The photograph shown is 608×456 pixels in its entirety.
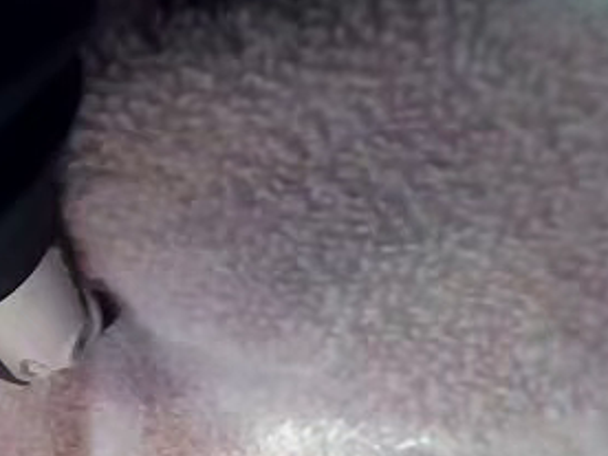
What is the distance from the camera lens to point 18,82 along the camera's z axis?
0.062 meters

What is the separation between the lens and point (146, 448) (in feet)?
0.331

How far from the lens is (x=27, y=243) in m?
0.075

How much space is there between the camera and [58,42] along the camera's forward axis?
61mm
